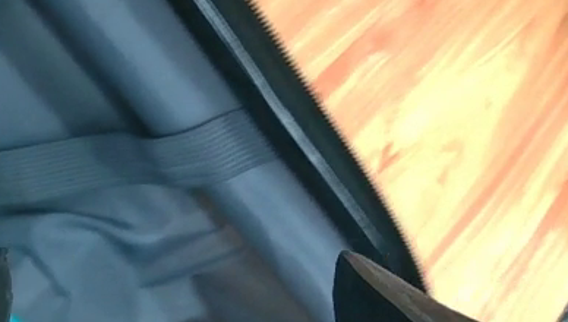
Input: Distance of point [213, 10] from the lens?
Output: Point [213, 10] sits about 20.5 cm away.
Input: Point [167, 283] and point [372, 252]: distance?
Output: Roughly 10.4 cm.
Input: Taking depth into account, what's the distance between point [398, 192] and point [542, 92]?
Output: 17.3 cm or so.
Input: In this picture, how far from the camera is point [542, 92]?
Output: 51.9 cm or so.
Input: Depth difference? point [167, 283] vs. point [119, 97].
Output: It's 4.7 cm deeper.
